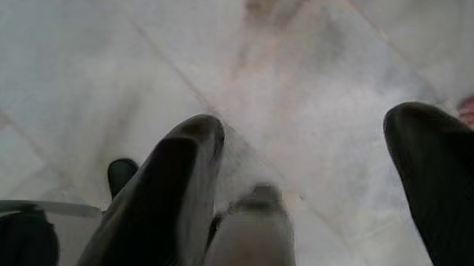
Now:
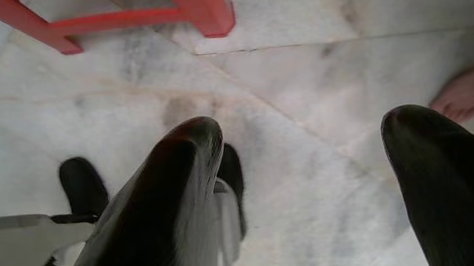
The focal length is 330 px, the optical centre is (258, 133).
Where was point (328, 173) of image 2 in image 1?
[402, 93]
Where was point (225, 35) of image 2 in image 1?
out of view
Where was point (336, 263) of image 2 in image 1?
[387, 191]
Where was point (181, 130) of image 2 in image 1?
on the gripper
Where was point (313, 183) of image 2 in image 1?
[383, 100]
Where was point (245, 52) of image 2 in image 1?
out of view
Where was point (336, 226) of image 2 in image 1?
hidden
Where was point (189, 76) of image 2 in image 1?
out of view
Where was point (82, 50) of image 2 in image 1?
out of view
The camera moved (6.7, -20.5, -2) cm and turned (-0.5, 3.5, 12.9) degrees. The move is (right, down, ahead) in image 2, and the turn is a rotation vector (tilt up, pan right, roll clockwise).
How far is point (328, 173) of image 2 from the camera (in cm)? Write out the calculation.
Match in image 1: (402, 93)
Lens distortion: small
Corrected for the turn = (402, 93) rotated by (0.5, -3.5, -12.9) degrees = (366, 63)
Parallax in y = 63 - 173 = -110 px
Pixels from centre = 63 - 133 = -70 px
Depth = (focal length * move down - pixels from centre * move ahead) / parallax = (330 * (-20.5) - (-70) * (-2)) / (-110) = (-6765 - 140) / (-110) = -6905 / (-110) = 62.8 cm
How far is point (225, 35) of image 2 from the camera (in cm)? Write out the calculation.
Match in image 1: out of view, so can't triangulate
Depth: about 60.1 cm
